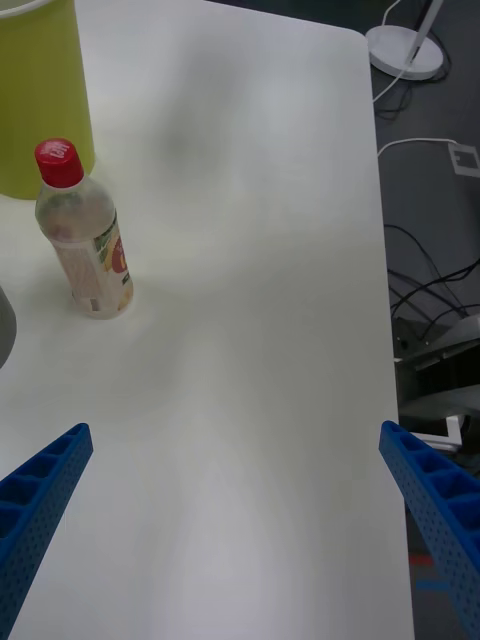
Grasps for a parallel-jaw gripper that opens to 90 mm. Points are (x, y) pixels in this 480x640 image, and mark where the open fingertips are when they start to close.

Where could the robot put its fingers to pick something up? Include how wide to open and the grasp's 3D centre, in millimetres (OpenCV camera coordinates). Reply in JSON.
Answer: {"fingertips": [[22, 201], [110, 179]], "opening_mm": 70, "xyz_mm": [-138, -106, 315]}

